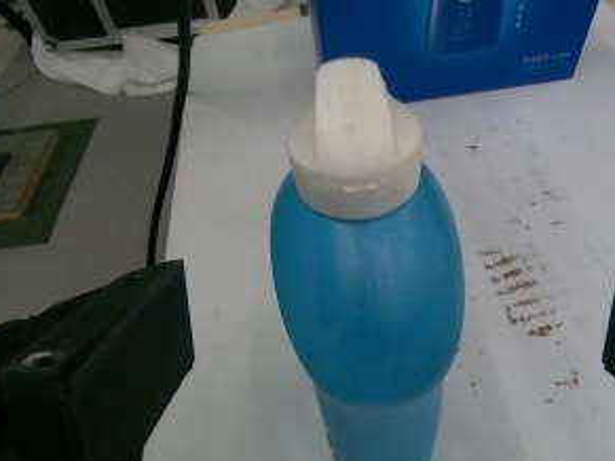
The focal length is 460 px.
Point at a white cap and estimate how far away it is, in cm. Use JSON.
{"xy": [353, 138], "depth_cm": 10.2}
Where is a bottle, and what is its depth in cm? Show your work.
Pixel: (366, 248)
Endpoints: (278, 295), (462, 269)
Apparent size = sqrt((462 - 278)^2 + (295 - 269)^2) = 186 px
True size ≈ 4.8 cm
Distance = focal length * true size / apparent size = 460 * 4.8 / 186 = 11.9 cm
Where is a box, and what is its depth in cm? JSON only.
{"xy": [449, 47], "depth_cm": 40.7}
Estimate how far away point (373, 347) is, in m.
0.111
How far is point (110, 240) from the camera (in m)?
1.298
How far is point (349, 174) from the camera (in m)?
0.101
